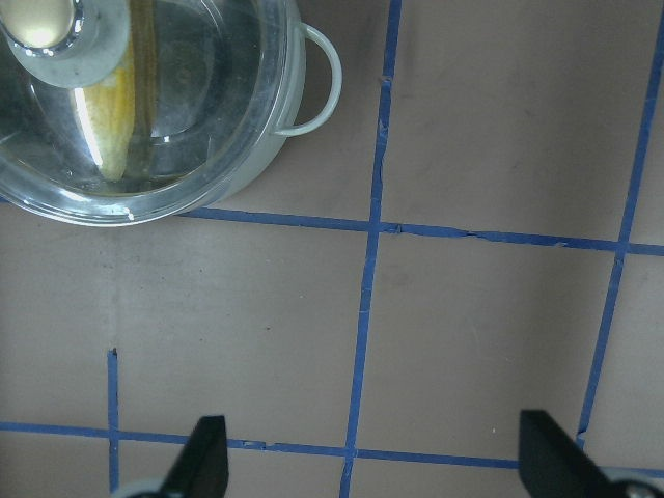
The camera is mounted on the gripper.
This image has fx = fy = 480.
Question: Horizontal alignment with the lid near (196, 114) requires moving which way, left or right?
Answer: left

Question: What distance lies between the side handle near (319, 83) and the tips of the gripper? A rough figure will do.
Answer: 34 cm

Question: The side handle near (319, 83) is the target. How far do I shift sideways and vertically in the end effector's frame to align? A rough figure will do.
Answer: 3 cm left, 17 cm up

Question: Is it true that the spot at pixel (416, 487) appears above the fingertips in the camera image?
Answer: no

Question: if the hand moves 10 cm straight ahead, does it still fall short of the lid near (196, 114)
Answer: yes

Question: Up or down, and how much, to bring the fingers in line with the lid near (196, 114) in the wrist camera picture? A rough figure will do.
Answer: 14 cm up

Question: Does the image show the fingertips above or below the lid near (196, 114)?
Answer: below

